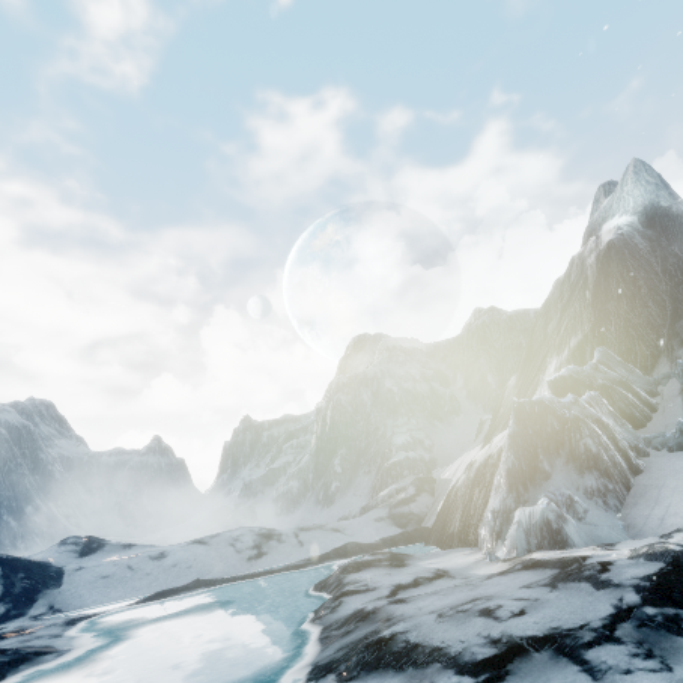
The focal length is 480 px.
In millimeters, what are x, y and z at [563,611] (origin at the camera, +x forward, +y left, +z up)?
(9723, -4779, -5807)

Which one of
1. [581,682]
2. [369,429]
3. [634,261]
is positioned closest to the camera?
[581,682]

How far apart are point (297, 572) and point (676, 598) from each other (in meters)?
24.9

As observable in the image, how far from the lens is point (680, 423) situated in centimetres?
2399

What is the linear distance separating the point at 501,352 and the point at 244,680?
225 ft

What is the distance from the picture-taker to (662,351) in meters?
33.9

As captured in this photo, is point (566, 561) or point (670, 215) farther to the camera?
point (670, 215)

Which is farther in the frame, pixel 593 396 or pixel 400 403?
pixel 400 403

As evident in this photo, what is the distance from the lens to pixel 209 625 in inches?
792

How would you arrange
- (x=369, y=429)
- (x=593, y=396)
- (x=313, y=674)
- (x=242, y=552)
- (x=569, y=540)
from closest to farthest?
(x=313, y=674) < (x=569, y=540) < (x=593, y=396) < (x=242, y=552) < (x=369, y=429)

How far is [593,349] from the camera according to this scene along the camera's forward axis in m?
37.1

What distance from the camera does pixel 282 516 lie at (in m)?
65.7

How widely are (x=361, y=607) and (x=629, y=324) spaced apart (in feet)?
106

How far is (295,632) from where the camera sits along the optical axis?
52.4 feet

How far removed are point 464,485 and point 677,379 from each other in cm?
1599

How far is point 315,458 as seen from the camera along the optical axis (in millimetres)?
71223

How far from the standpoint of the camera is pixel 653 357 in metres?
34.0

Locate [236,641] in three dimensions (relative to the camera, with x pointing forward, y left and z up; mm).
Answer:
(16855, 3596, -10622)

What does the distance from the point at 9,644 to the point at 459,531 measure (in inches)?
840

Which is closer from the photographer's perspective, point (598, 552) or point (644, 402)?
point (598, 552)

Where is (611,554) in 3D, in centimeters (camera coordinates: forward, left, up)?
(1363, -817, -645)

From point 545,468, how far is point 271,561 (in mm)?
22169

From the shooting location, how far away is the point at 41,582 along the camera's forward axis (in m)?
31.7
